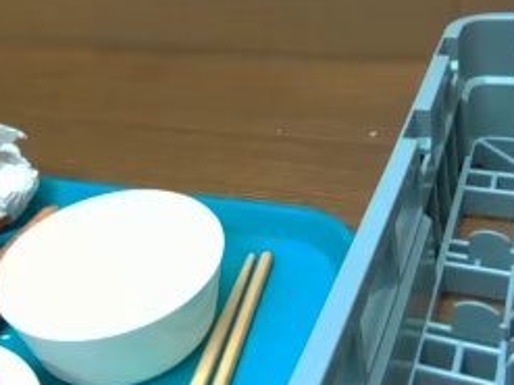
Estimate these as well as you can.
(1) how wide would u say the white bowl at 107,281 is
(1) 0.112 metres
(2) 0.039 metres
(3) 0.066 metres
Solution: (1)
